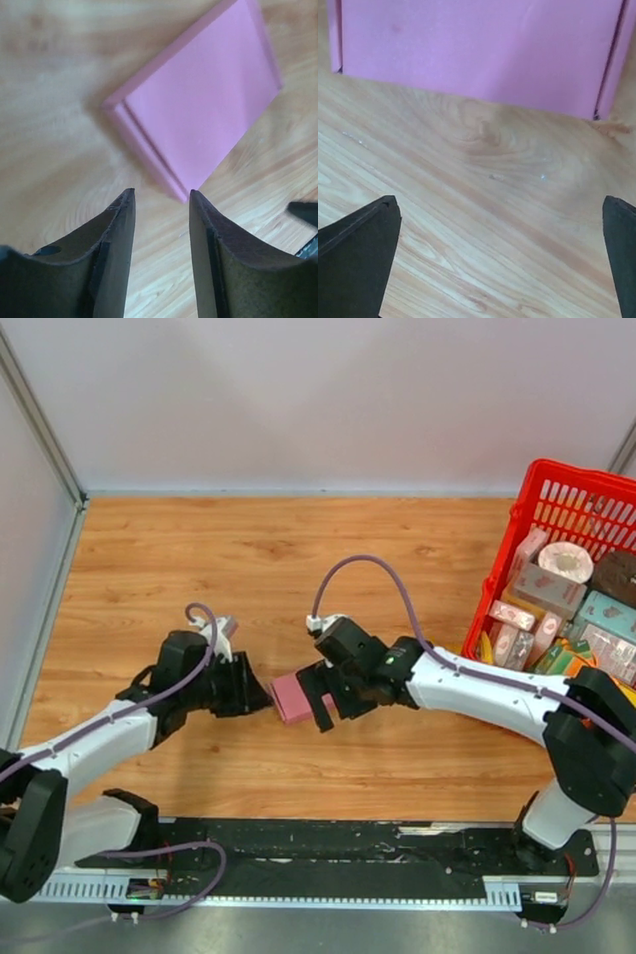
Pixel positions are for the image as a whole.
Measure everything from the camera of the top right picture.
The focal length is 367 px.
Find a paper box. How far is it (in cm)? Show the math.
Location: (484, 27)
Edge pixels: (330, 39), (631, 39)
Size in the image = 631 - 330 = 301 px
True size ~ 12.9 cm
Distance = focal length * true size / size in the image = 367 * 12.9 / 301 = 15.7 cm
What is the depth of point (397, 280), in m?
0.25
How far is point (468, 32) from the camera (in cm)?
15.3
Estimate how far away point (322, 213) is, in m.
0.23
